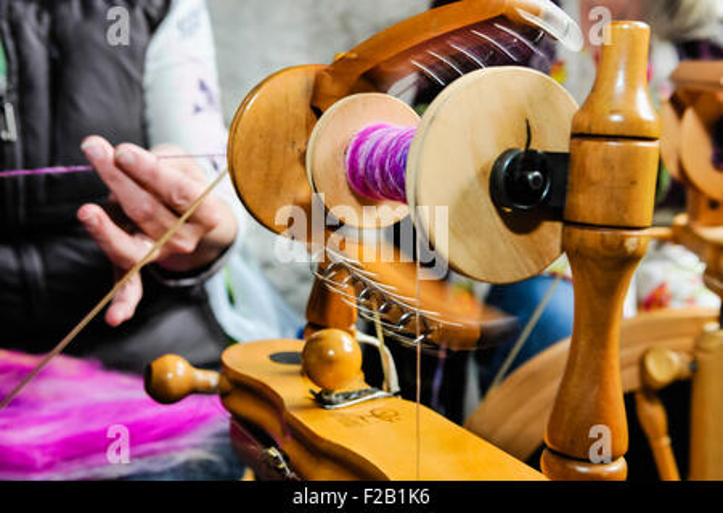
What's the depth of the purple yarn seen at [379, 161] in this frame?
roughly 64.8 cm
Which one is more distant from the lens: the wooden spindle shaft seen at [603, 254] or point [15, 279]?
point [15, 279]
How far into the scene is the wooden bobbin seen at [458, 168], counting from the camera?
roughly 55.8 cm
quick q: point [333, 393] farther from cam than point [100, 428]?
no
How far away does point [434, 131] sit from the point where this was shot?
roughly 54.8 cm
In three-dimensional space, how far apart are the purple yarn seen at [379, 161] and the wooden bobbin seen at [458, 168]?
roughly 9.9 cm
Determine the distance from the wooden spindle shaft seen at [603, 254] to point [100, 428].
roughly 50.0 cm
